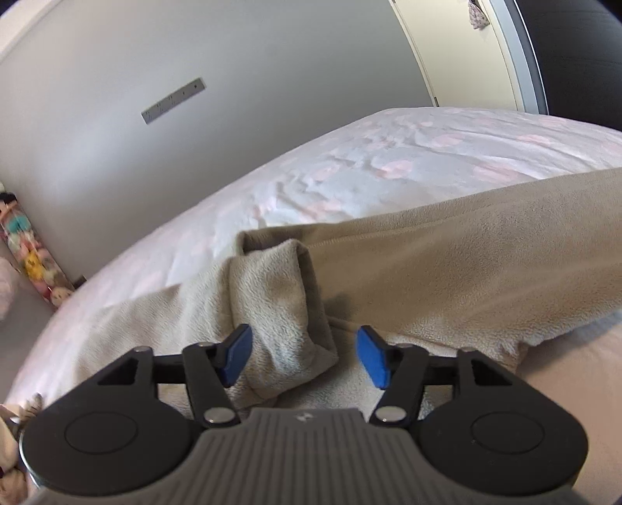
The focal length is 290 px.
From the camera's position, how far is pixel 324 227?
33.9 cm

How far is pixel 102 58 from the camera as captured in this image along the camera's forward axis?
3.886ft

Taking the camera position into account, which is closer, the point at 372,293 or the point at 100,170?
the point at 372,293

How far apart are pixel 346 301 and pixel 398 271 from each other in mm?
54

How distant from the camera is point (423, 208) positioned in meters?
0.30

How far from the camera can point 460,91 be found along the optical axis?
1561 millimetres

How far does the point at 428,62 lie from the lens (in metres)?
1.64

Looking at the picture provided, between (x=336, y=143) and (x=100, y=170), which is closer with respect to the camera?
(x=336, y=143)

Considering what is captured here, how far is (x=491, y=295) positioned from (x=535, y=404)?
17.1 centimetres

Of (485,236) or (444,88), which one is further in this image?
(444,88)

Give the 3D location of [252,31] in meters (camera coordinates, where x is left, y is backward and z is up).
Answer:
(0.342, -1.409, 1.471)

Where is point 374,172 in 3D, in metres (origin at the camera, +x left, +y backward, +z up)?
(-0.124, -0.501, 0.161)

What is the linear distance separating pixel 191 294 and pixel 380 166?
1.407 ft

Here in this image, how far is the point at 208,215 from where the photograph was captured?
787 millimetres

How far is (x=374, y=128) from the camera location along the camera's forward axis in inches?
31.87

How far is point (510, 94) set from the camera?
1.18m

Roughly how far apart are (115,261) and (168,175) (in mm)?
887

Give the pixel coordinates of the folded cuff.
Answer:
(280, 310)
